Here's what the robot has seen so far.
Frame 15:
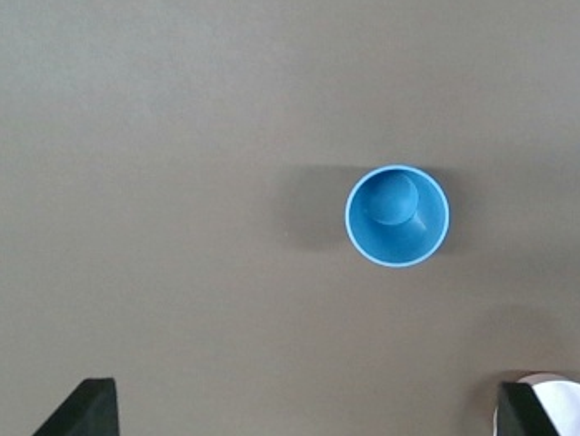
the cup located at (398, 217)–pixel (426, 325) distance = 5 in
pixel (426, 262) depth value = 25 in
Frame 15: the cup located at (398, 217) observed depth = 24 in
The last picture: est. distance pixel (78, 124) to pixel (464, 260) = 16 in
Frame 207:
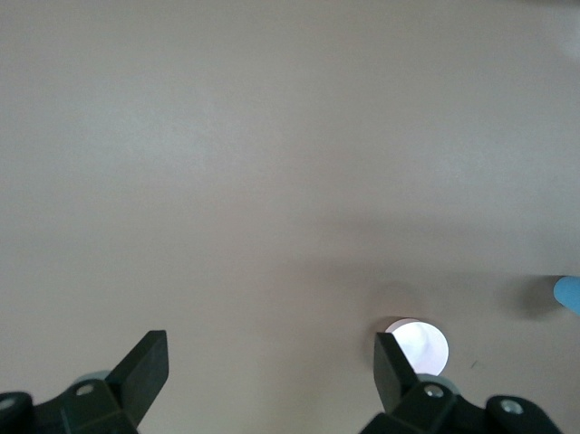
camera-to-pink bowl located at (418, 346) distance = 26 in
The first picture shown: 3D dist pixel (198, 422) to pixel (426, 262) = 11 in
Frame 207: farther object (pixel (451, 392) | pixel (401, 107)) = pixel (401, 107)
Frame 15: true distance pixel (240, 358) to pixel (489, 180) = 12 in
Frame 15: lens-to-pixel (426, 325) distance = 25 in
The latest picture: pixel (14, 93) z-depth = 23 in
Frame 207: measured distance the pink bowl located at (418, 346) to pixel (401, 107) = 17 in
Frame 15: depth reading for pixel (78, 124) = 25 in
